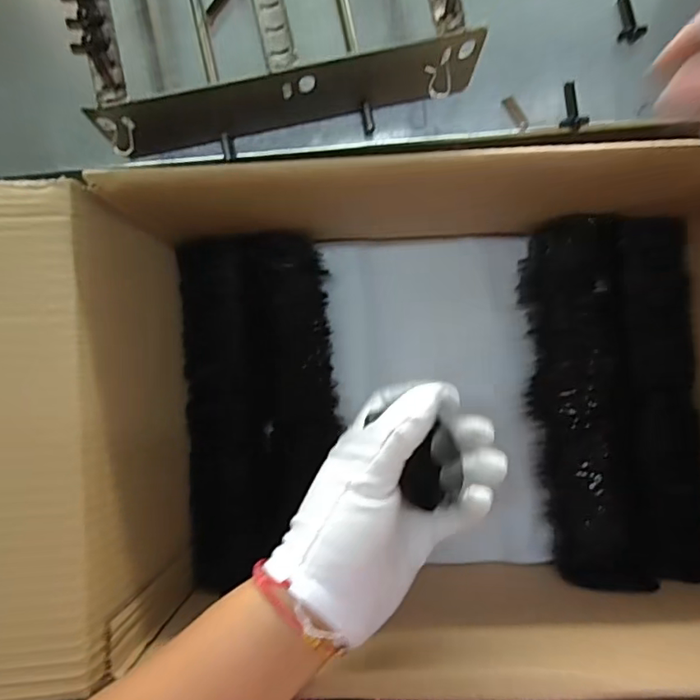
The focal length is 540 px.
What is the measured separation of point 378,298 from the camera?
1.494 ft

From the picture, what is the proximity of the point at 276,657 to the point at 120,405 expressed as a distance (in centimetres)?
16.9

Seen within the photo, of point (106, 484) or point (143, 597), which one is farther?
point (143, 597)

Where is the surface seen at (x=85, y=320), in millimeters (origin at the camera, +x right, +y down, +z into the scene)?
(-141, -16, 287)

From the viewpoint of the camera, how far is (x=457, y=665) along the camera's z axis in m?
0.315

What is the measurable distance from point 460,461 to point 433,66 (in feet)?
0.707

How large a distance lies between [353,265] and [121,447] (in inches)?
9.17

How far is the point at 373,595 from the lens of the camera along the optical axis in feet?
0.802

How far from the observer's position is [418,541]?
284 millimetres

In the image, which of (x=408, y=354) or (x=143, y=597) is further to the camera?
(x=408, y=354)

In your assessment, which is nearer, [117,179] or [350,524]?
[350,524]

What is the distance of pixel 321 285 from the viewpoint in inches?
16.68

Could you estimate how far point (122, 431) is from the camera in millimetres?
320

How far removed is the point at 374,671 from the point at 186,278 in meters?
0.299

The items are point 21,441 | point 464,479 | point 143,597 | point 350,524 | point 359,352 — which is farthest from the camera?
point 359,352

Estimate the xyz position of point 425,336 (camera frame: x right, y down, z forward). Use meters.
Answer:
(0.064, -0.011, 0.453)

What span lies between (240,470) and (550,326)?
10.39 inches

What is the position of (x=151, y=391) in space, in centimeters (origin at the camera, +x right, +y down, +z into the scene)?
(-13.4, 2.8, 36.3)

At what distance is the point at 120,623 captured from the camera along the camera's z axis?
0.299 m

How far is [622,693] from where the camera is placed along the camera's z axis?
0.961ft

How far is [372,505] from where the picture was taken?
9.49 inches

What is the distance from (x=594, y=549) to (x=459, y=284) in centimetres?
22.9

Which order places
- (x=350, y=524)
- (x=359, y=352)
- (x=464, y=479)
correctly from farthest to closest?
1. (x=359, y=352)
2. (x=464, y=479)
3. (x=350, y=524)
